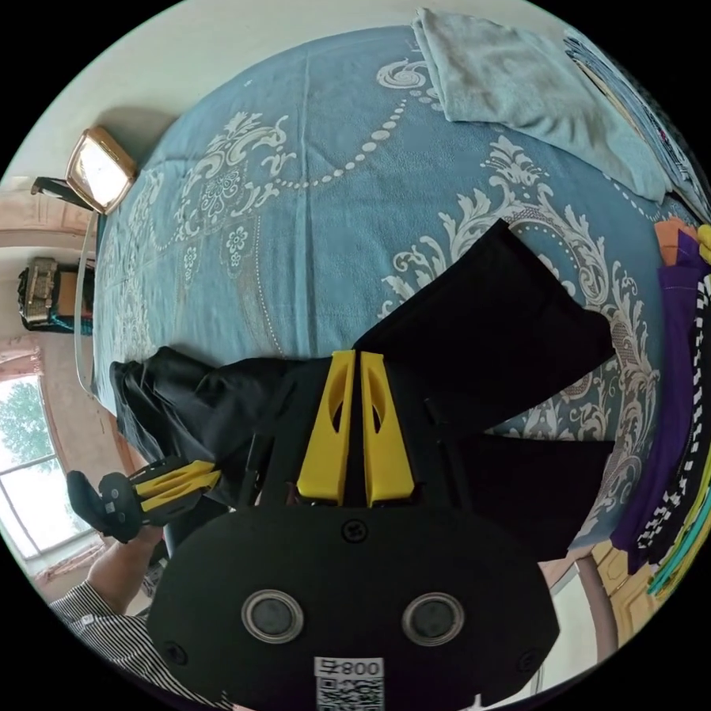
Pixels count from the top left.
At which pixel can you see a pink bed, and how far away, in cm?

No pink bed in view, so I can't say.

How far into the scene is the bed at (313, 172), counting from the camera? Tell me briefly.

It's about 21 centimetres away.

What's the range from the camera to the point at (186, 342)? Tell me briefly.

I'd say 28 centimetres.

